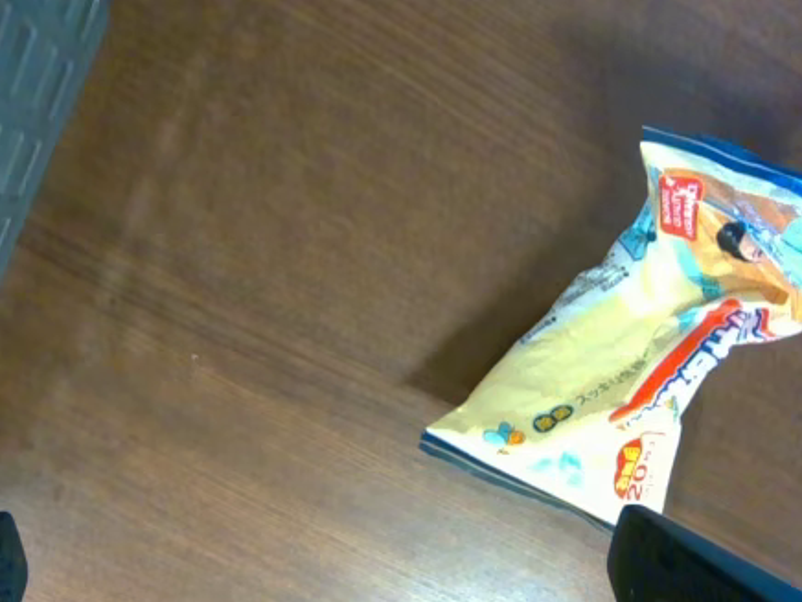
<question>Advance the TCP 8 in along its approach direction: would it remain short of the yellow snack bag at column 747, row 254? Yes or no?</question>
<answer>no</answer>
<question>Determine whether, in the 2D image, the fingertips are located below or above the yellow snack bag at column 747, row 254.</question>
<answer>below</answer>
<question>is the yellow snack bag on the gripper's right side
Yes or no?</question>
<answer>yes</answer>
